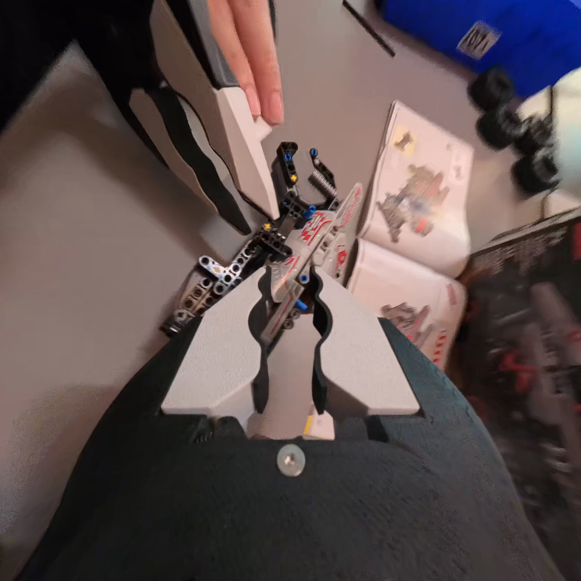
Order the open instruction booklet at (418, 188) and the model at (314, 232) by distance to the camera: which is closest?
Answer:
The model, it seems.
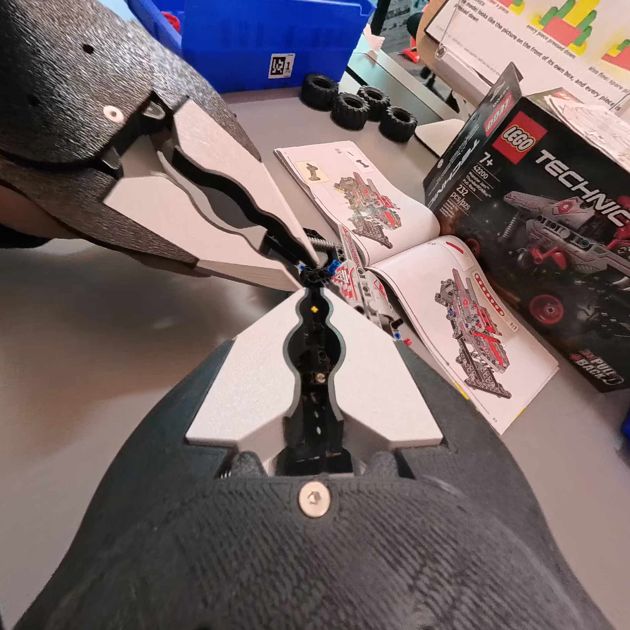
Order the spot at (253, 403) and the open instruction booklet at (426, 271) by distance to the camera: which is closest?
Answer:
The spot at (253, 403), it seems.
